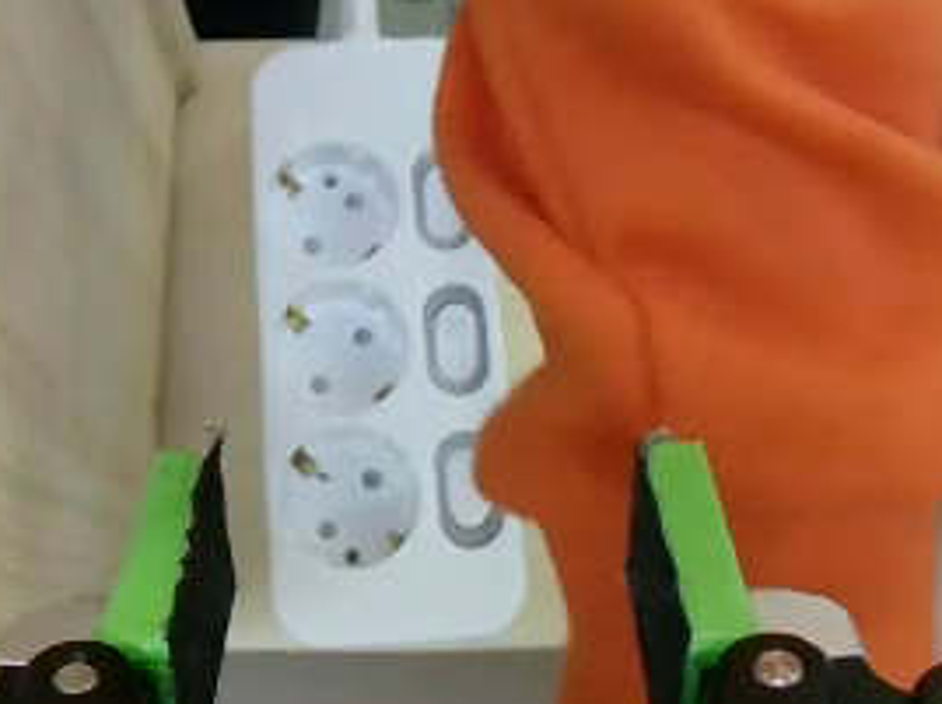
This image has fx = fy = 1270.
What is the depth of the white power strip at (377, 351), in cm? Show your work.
True span ≈ 17.7 cm
Opposite edges: (349, 44), (404, 644)
Apparent span = √((404 − 349)² + (644 − 44)²) = 603 px
Distance from the camera = focal length × true span / apparent span = 1270 × 17.7 / 603 = 37.3 cm
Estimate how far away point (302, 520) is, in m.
0.335
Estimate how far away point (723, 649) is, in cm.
10.6
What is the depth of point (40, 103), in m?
0.252
